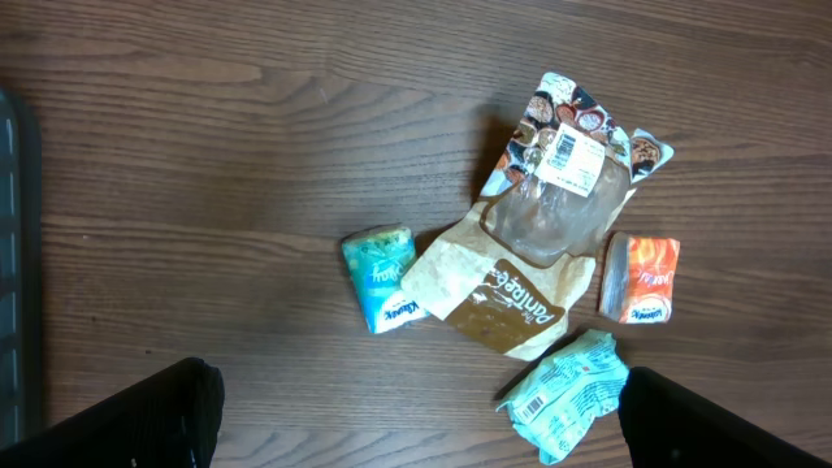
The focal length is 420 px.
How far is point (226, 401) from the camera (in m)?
0.33
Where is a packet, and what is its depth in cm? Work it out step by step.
Position in the image: (567, 394)
Opposite edges: (523, 437), (613, 352)
Size in the image = √((613 - 523)² + (437 - 352)²) = 124 px
True size ≈ 10.6 cm
Distance from the camera = focal length × true size / size in the image = 420 × 10.6 / 124 = 35.9 cm
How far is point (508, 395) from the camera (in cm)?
36.1
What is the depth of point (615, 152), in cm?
31.1
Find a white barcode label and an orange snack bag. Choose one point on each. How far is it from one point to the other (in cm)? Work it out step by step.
White barcode label: at (573, 157), depth ≈ 29.4 cm
Orange snack bag: at (642, 258), depth ≈ 35.1 cm
Gap in the image plane ≈ 10.7 cm
Depth gap = 35.1 - 29.4 = 5.7 cm
Straight-line distance = √(gap in the image plane² + depth gap²) = √(10.7² + 5.7²) = 12.1 cm
